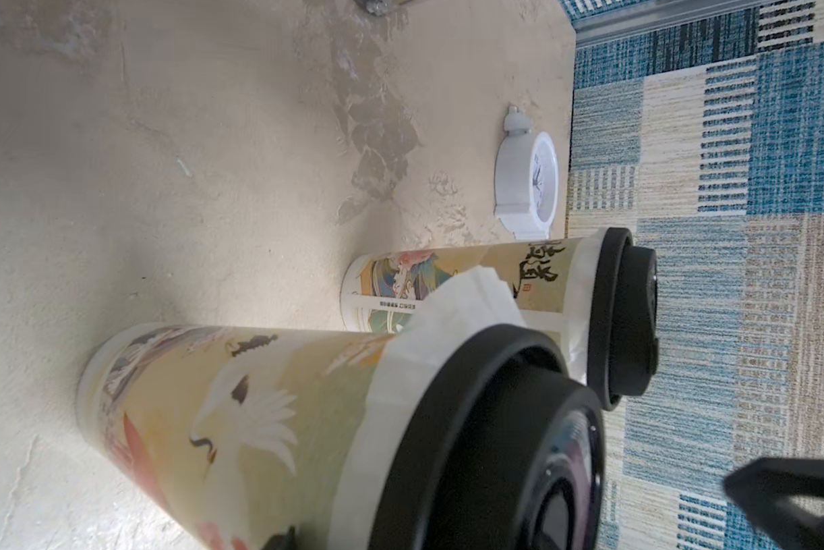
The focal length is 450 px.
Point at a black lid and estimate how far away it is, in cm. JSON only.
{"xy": [619, 346], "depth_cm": 22.7}
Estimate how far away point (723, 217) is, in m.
0.672
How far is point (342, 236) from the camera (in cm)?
30.2
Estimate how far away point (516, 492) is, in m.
0.078
